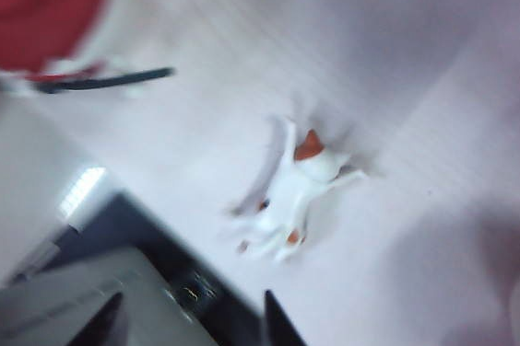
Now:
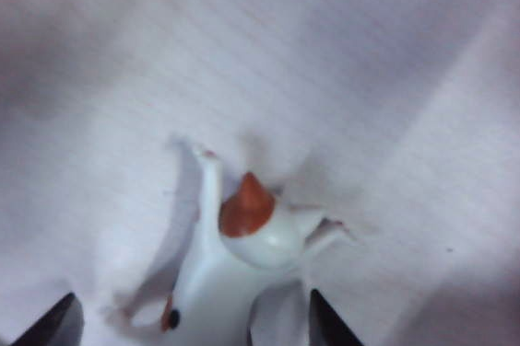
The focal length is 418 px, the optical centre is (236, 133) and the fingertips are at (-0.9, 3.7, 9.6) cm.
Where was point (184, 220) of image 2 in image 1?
[272, 161]
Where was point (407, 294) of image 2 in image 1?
[402, 218]
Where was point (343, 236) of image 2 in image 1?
[364, 175]
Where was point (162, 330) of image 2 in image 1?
[259, 208]
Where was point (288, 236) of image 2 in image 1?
[330, 162]
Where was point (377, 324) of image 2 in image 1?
[382, 233]
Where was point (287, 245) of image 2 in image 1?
[329, 167]
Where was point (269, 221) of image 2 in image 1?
[321, 153]
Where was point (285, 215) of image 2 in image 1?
[330, 152]
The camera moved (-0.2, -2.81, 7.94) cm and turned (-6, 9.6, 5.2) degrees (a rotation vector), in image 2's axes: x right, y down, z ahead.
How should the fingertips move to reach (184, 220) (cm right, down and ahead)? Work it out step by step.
Match in image 1: (272, 161)
Lens distortion: small
Without the rotation = (272, 161) rotated by (6, -9.6, -5.2) degrees = (202, 117)
Shift in y = 117 - 220 = -103 px
Pixels from centre = 117 - 133 = -16 px
Depth = (focal length · move down - pixels from centre · move ahead) / shift = (418 · (-2.81) - (-16) · 7.94) / (-103) = (-1174.58 - (-127.04)) / (-103) = -1047.54 / (-103) = 10.2 cm
Right of the camera = (x - centre x) · depth / focal length = (184 - 236) · 10.2 / 418 = -1.3 cm
Down from the camera = (y - centre y) · depth / focal length = (220 - 133) · 10.2 / 418 = 2.1 cm
From the fingertips = (right, down, depth) - fingertips = (-1.3, 2.1, 10.2) - (-0.9, 3.7, 9.6) = (-0.4, -1.6, 0.6) cm
If I closed now, would that point be between the fingertips? maybe
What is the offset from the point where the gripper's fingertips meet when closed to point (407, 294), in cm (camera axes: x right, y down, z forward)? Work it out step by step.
Match in image 1: (402, 218)
Lens distortion: small
Without the rotation = (402, 218) rotated by (6, -9.6, -5.2) degrees = (328, 159)
Shift in y = 159 - 294 = -135 px
Pixels from centre = 159 - 133 = 26 px
Depth = (focal length · move down - pixels from centre · move ahead) / shift = (418 · (-2.81) - 26 · 7.94) / (-135) = (-1174.58 - 206.44) / (-135) = -1381.02 / (-135) = 10.2 cm
Right of the camera = (x - centre x) · depth / focal length = (407 - 236) · 10.2 / 418 = 4.2 cm
Down from the camera = (y - centre y) · depth / focal length = (294 - 133) · 10.2 / 418 = 3.9 cm
From the fingertips = (right, down, depth) - fingertips = (4.2, 3.9, 10.2) - (-0.9, 3.7, 9.6) = (5.1, 0.2, 0.6) cm
If I closed now, would that point be between the fingertips? no
